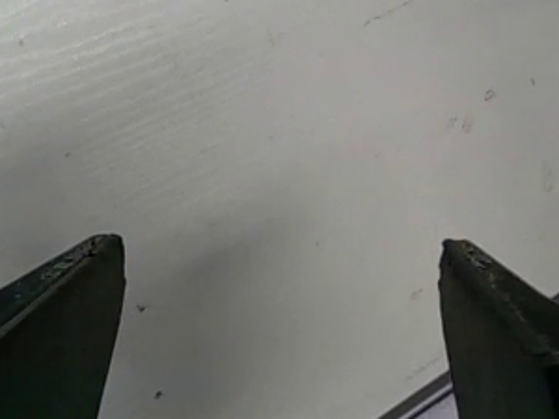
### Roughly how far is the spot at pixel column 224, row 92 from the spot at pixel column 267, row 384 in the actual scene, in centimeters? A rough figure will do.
Approx. 11 cm.

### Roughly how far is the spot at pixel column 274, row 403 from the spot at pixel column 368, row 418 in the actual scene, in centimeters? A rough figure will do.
Approx. 5 cm.

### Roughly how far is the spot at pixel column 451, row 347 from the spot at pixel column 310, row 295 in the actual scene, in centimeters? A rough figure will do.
Approx. 14 cm.

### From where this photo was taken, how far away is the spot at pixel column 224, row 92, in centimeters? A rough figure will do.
Approx. 24 cm.

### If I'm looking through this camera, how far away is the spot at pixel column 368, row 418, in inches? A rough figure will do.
Approx. 12 in.

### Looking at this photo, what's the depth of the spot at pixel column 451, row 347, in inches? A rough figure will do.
Approx. 5 in.

